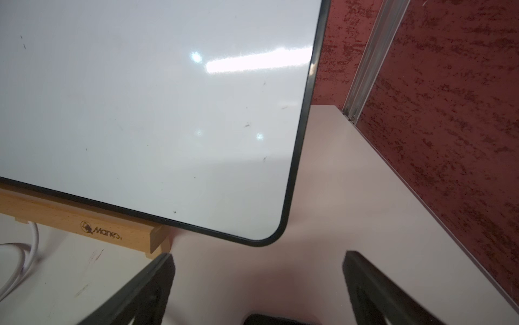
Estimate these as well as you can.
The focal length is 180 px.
Are you pointing at the whiteboard at 155,97 closely enough that the miss is under 4.2 cm? Return a boolean.
false
Along the tool's pointing axis, how far past the tip is the whiteboard at 155,97?
7.5 cm
